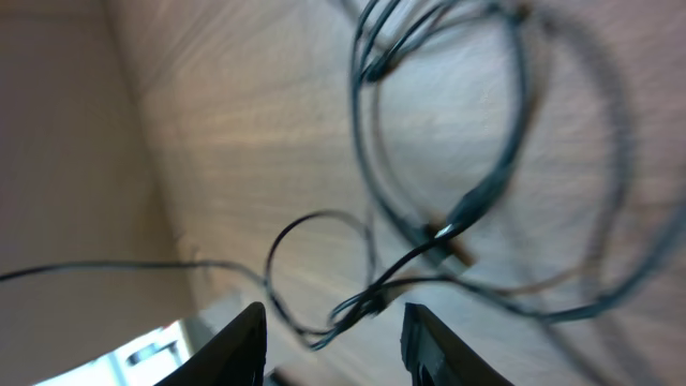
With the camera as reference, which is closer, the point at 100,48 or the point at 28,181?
the point at 28,181

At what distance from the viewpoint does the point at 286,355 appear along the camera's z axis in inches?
19.02

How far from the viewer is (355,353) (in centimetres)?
34.2

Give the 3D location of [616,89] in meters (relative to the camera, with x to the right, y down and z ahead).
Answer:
(0.108, -0.040, 0.134)

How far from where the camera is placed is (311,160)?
301 mm

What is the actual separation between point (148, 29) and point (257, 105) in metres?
0.32

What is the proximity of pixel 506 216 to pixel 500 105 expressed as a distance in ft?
0.19

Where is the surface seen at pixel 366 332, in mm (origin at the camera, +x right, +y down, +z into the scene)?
(24, 128, 316)

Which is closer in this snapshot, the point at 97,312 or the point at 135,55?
the point at 135,55

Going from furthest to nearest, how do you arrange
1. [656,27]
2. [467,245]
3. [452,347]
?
[467,245] > [656,27] > [452,347]

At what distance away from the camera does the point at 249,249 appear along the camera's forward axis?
18.50 inches

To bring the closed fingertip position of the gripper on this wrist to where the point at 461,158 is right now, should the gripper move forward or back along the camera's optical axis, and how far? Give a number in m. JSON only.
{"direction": "forward", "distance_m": 0.098}

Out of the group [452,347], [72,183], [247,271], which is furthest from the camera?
[72,183]

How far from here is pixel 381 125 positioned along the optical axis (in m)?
0.23

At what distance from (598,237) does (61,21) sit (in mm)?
866

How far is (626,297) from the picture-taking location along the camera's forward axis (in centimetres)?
15.2

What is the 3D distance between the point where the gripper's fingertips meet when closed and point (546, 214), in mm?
126

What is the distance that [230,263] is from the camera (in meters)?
0.55

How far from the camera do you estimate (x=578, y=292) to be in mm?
167

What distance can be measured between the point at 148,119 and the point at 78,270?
13.06 inches

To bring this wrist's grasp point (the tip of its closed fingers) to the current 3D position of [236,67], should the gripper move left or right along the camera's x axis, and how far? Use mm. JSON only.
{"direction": "left", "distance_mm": 105}

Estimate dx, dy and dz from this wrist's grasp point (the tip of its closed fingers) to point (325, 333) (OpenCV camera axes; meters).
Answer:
(-0.015, 0.119, 0.283)

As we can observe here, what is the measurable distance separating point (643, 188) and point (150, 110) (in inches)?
27.81

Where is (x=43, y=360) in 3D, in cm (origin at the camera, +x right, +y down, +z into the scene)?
(-56.7, 32.3, 65.9)

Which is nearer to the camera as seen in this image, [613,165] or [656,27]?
[656,27]

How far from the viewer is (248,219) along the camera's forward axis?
44.3cm

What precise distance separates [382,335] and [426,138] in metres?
0.18
